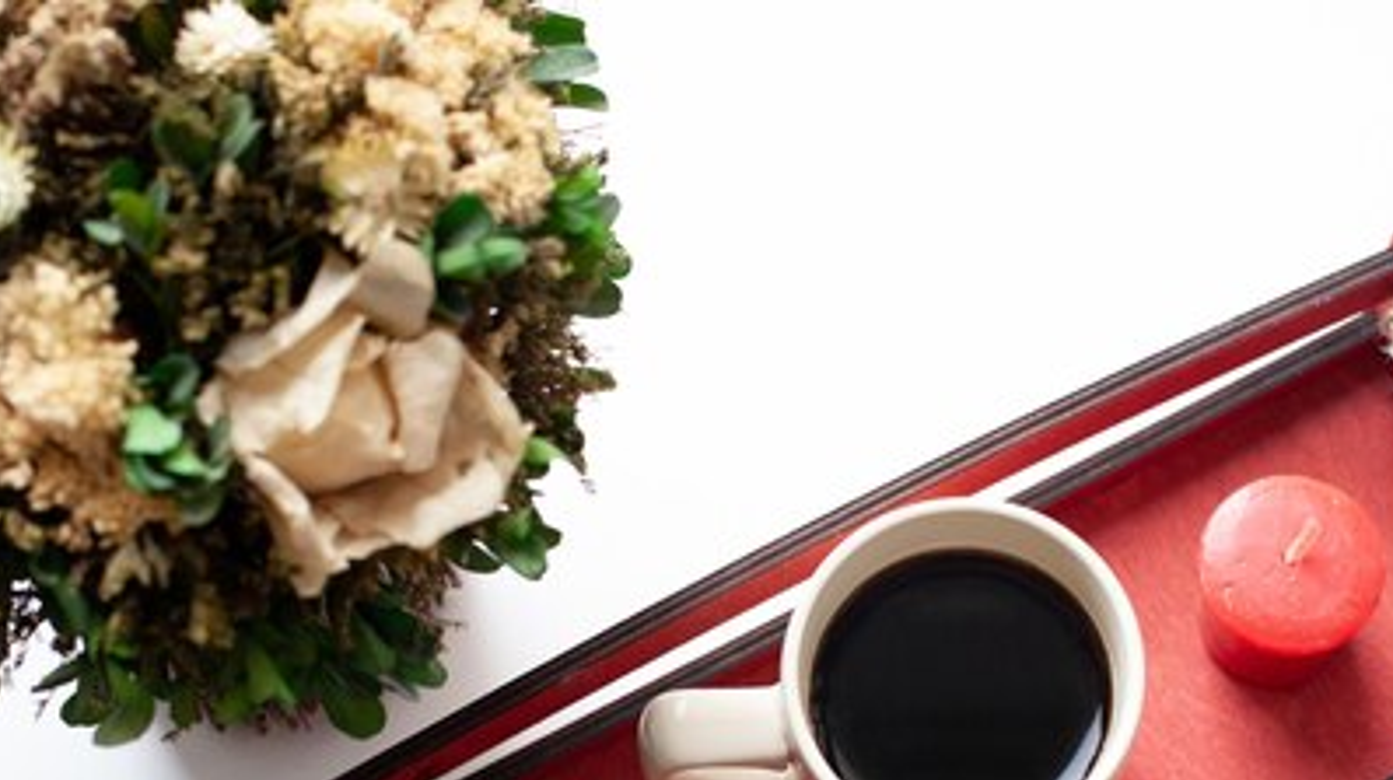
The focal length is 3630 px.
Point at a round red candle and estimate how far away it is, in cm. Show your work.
Location: (1286, 578)
Endpoints: (1244, 676), (1328, 484)
Apparent span = sqrt((1328 - 1244)^2 + (676 - 484)^2) = 210 px
True span: about 5.2 cm
Depth = focal length * true span / apparent span = 3630 * 5.2 / 210 = 89.9 cm
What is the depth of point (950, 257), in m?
1.000
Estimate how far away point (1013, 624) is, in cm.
88.2
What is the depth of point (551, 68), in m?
0.831
